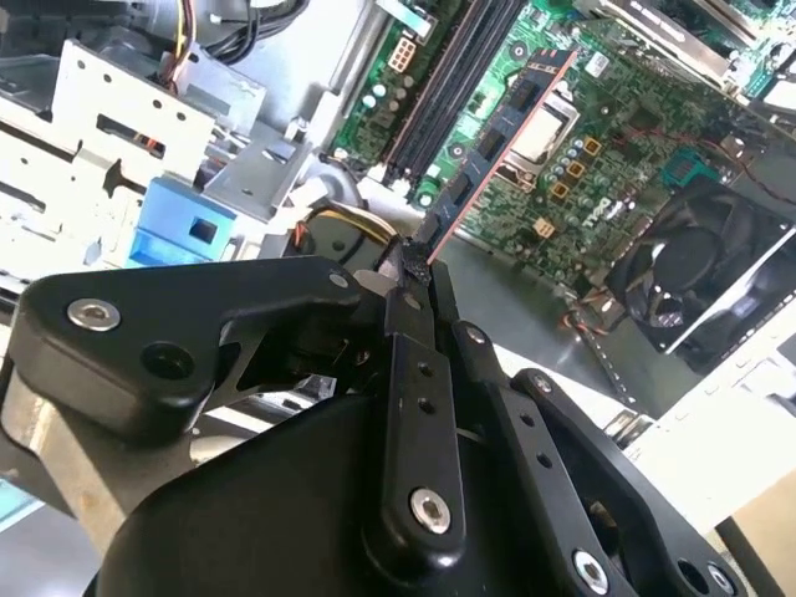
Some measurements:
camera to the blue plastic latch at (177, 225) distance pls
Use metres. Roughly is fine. 0.22 metres
